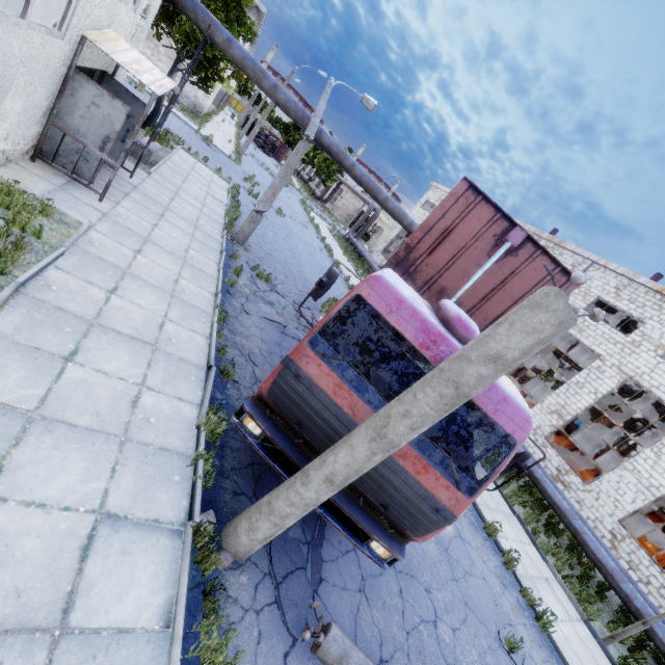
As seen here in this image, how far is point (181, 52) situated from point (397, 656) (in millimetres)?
20498

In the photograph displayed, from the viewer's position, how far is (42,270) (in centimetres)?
553

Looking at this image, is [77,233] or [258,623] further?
[77,233]

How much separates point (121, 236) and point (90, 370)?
14.6 feet

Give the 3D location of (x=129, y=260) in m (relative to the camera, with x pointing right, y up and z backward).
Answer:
(-4.54, 1.61, -7.43)

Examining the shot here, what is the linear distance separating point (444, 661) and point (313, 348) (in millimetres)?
5534

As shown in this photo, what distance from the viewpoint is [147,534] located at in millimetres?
3760

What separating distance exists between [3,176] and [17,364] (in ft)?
16.5

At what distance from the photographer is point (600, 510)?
15.2 m

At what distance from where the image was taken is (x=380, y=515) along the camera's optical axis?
173 inches

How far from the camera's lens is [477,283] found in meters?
6.96

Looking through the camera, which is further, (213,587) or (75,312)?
(75,312)

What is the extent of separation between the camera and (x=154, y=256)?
8.27 metres

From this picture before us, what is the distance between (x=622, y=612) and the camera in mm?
11594

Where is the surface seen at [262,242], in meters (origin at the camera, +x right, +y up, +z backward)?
(-3.30, 4.23, -15.64)

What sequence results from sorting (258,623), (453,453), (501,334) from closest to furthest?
1. (501,334)
2. (258,623)
3. (453,453)

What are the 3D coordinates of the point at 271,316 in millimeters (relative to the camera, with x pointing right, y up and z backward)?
(-1867, 495, -10211)

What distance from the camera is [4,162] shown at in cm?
682

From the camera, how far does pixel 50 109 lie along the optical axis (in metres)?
7.34

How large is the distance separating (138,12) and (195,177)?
296 inches

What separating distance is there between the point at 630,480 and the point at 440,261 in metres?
15.9

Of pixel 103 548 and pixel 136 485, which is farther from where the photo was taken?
pixel 136 485

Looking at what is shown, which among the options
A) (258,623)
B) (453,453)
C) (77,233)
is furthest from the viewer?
(77,233)
